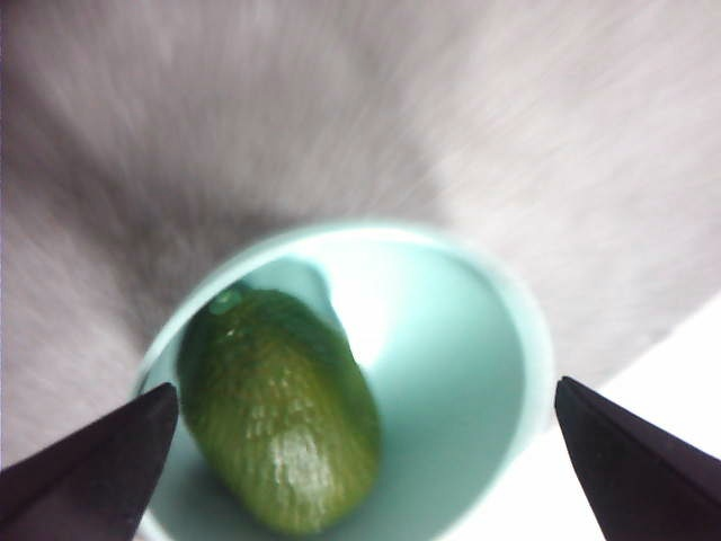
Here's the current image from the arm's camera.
Operator: How broad is the avocado?
Robot: roughly 5.1 centimetres
Operator: wondering how long the avocado is
Robot: Around 7.5 centimetres long.
Operator: Let me know the depth of the avocado.
Robot: I'd say 13.8 centimetres.
